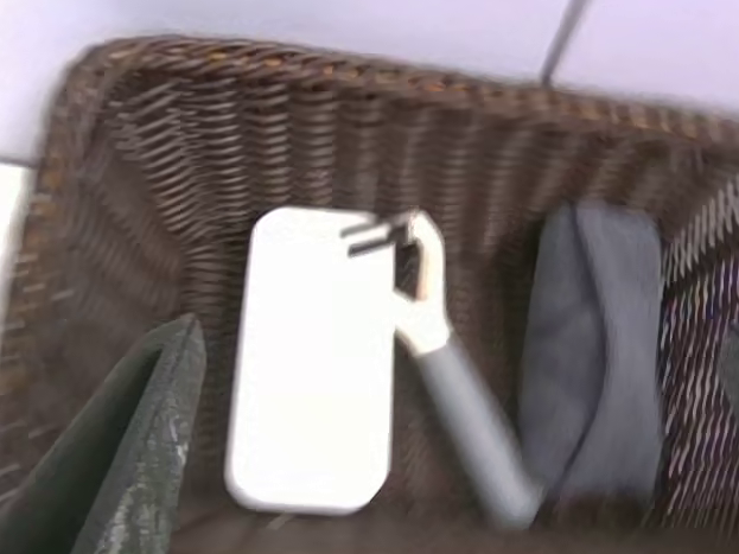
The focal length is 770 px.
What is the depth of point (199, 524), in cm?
29.4
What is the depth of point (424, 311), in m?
0.344
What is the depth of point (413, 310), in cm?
34.2
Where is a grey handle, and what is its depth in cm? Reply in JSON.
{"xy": [510, 495], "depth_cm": 32.6}
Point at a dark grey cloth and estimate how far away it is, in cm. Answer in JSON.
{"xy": [590, 398], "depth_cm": 30.5}
